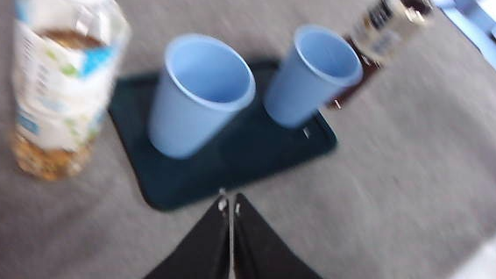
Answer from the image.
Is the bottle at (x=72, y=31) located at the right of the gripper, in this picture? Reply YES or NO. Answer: NO
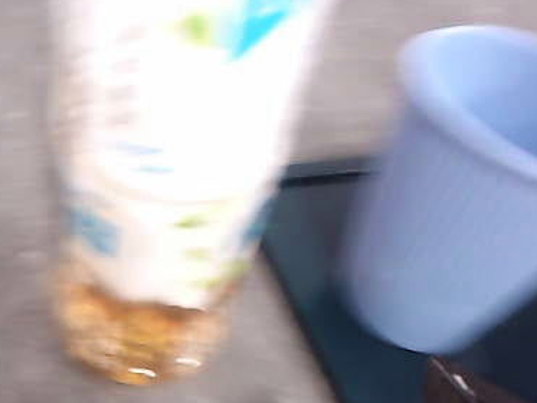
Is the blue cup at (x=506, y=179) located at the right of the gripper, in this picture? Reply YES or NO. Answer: YES
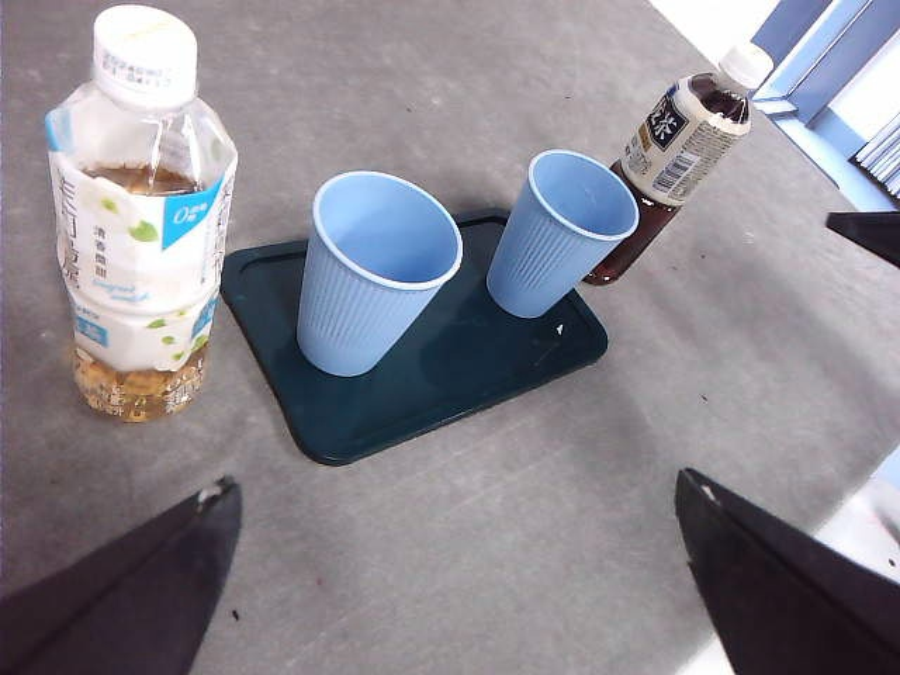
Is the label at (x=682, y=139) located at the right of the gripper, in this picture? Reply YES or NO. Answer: YES
